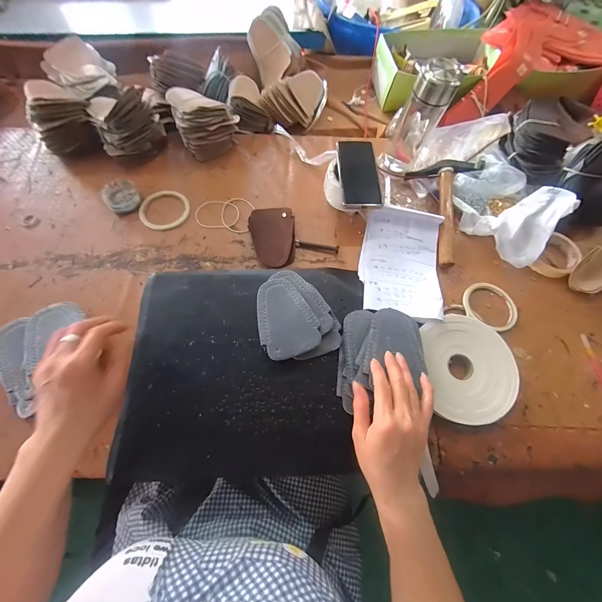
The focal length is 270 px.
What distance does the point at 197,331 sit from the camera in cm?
43.2

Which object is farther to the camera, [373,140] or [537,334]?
[373,140]

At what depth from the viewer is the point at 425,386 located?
0.35m

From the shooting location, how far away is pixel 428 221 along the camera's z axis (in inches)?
20.82

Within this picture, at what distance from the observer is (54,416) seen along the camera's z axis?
269 mm

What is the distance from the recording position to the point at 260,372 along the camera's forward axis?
41.3 centimetres

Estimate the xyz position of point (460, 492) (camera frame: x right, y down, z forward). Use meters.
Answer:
(0.265, 0.317, 0.453)

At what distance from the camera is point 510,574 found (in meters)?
0.92

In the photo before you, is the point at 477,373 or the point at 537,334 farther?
the point at 537,334

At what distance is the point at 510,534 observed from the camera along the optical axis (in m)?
0.94

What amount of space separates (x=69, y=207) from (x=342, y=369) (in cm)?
61.2

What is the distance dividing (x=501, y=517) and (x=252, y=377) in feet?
3.72

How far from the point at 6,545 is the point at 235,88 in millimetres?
827

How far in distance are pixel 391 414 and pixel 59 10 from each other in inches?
55.69

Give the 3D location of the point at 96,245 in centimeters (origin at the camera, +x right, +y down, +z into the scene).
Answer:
(-38.3, -10.4, 51.1)

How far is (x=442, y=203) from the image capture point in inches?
21.45

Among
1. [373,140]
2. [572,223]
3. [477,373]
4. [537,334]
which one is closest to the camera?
[477,373]

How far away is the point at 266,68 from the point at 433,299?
2.256 ft

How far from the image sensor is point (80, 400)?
27.8 cm

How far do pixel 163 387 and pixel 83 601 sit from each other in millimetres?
216

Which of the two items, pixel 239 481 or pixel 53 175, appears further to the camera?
pixel 53 175

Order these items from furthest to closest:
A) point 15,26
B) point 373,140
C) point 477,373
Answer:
point 15,26 > point 373,140 > point 477,373

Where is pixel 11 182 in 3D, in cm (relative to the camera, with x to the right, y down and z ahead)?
(-59.4, -24.4, 56.1)
